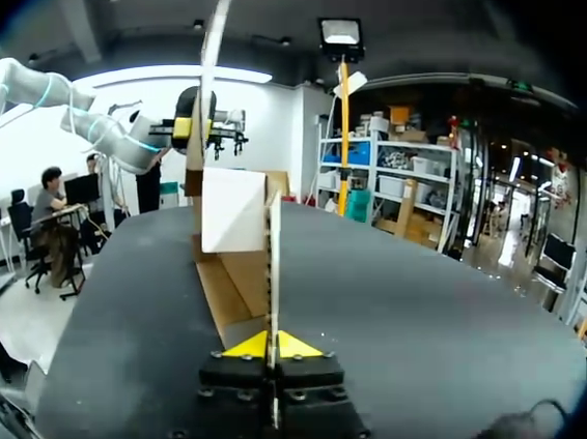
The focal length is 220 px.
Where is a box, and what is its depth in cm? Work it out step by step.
Position in the image: (232, 215)
Endpoints: (234, 170), (234, 252)
Apparent size = 252 - 170 = 82 px
Real size ~ 4.5 cm
Distance from the camera = focal length * real size / apparent size = 220 * 4.5 / 82 = 12.1 cm
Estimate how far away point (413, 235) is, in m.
2.25
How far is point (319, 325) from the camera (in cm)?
20.3
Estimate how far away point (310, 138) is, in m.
3.41
